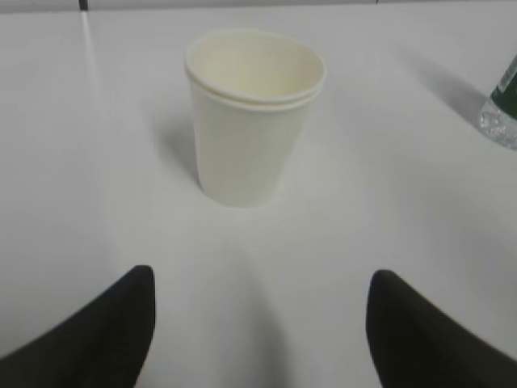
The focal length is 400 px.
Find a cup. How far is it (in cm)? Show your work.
Pixel: (257, 80)
Opposite edges: (201, 183), (271, 33)
Apparent span = sqrt((271 - 201)^2 + (183 - 33)^2) = 166 px
Real span: about 9.6 cm
Distance from the camera = focal length * real span / apparent span = 400 * 9.6 / 166 = 23.1 cm
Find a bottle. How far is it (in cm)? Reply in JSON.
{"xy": [498, 117], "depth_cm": 33.3}
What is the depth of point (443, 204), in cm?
27.0
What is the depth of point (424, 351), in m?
0.083
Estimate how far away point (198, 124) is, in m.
0.208
